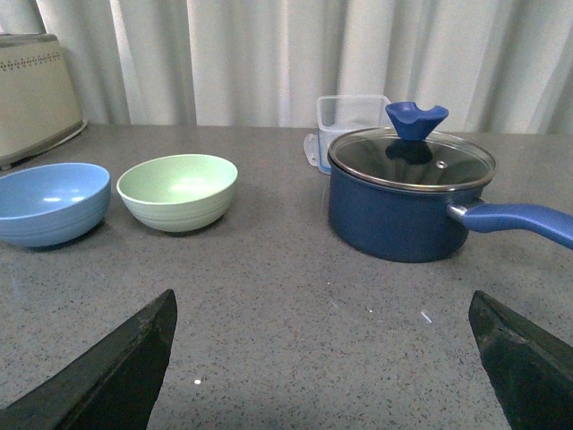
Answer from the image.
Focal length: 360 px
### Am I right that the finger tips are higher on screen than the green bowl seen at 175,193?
no

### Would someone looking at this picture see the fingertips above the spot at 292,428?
yes

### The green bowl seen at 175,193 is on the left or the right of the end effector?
left

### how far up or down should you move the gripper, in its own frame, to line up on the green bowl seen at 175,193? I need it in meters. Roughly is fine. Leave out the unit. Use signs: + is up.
-0.13

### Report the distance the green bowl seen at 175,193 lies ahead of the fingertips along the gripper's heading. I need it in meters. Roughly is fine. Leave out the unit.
0.34

